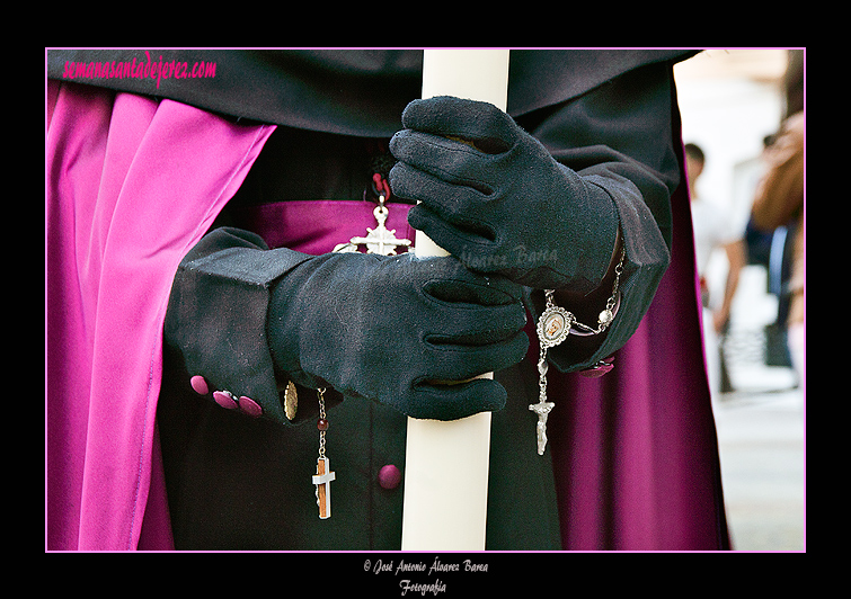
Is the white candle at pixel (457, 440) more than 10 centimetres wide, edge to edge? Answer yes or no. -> No
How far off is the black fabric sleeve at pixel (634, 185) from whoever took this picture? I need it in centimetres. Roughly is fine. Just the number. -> 62
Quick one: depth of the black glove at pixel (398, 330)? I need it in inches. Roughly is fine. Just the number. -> 20
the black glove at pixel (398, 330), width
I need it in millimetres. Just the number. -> 92
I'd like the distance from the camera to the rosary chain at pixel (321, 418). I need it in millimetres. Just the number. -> 598
